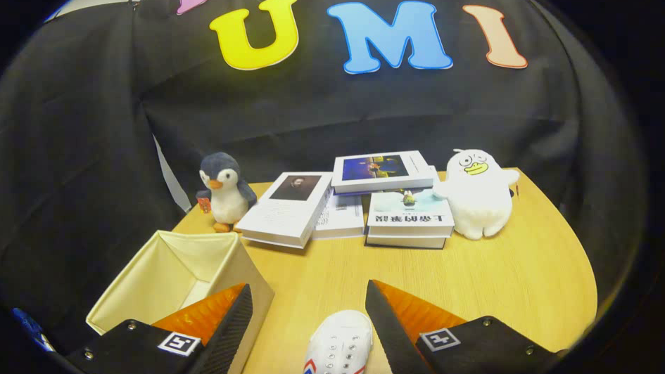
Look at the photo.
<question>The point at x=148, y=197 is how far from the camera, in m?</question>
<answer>0.821m.</answer>
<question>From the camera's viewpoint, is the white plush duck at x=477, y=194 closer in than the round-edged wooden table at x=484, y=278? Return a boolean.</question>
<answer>False</answer>
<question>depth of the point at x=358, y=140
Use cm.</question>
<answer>79.2cm.</answer>
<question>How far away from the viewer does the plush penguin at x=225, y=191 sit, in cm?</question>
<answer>53.9cm.</answer>
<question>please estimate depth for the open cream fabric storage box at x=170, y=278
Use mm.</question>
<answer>337mm.</answer>
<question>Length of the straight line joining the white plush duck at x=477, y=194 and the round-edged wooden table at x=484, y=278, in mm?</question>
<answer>186mm.</answer>
